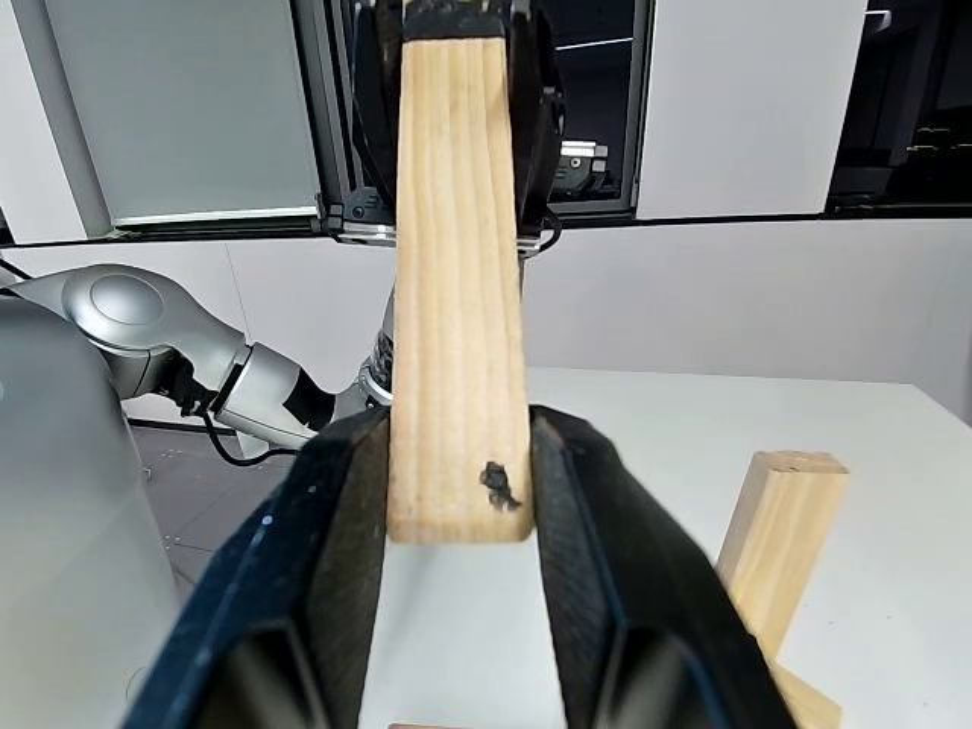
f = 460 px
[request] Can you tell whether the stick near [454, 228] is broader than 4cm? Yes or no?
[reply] No.
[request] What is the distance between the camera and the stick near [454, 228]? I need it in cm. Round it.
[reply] 11cm.
